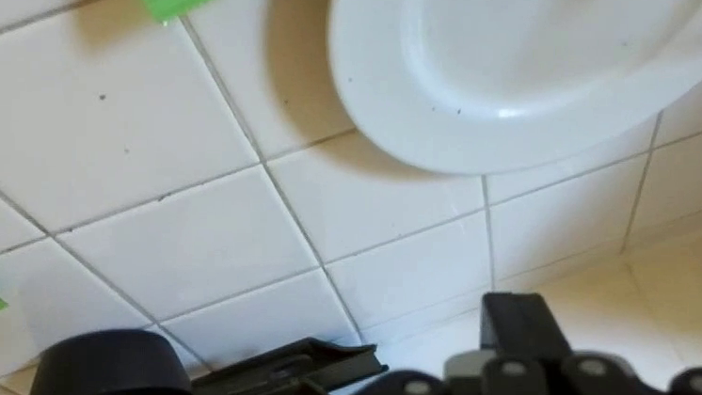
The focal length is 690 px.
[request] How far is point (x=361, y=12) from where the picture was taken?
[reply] 0.271 m
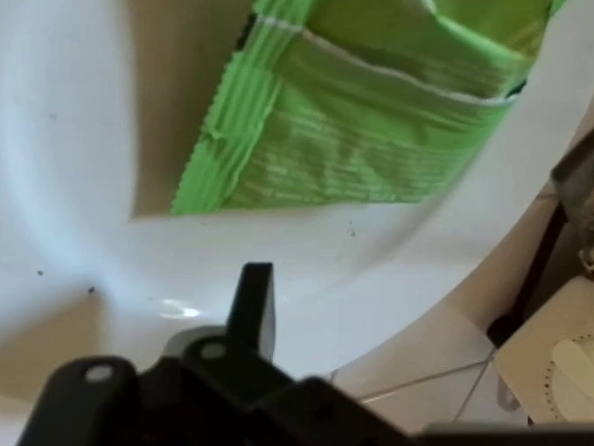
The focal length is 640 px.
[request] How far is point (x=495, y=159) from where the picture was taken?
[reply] 0.212 m
